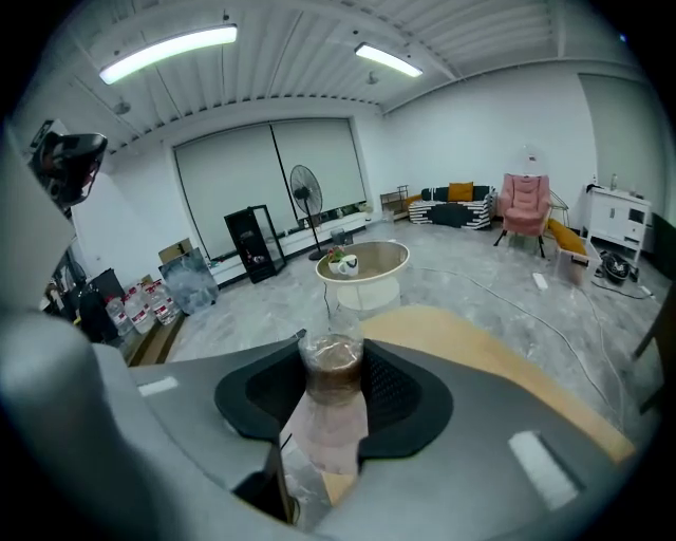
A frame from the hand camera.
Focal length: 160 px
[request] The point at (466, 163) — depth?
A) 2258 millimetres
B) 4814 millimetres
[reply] A)
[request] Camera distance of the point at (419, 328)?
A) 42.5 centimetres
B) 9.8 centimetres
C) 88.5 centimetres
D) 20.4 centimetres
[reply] A)
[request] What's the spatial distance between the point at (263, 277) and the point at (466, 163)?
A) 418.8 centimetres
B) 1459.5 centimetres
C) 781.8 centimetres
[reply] A)
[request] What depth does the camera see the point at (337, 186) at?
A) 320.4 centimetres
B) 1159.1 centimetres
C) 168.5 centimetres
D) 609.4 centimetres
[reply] A)
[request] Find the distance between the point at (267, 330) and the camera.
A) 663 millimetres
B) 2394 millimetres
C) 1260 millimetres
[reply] C)
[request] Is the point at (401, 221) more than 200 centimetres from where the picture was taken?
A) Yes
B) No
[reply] A)
